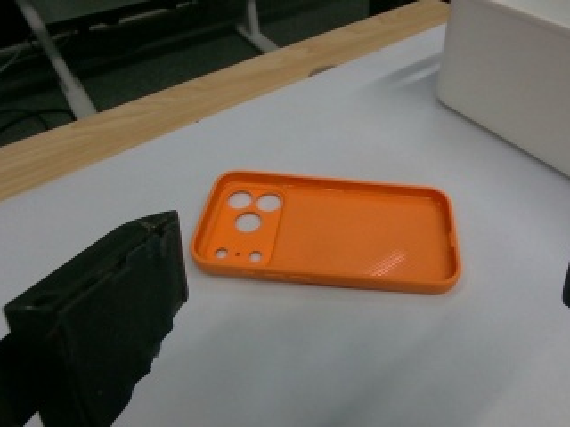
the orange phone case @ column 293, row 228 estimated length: 15.4 centimeters
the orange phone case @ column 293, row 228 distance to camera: 23.7 centimeters
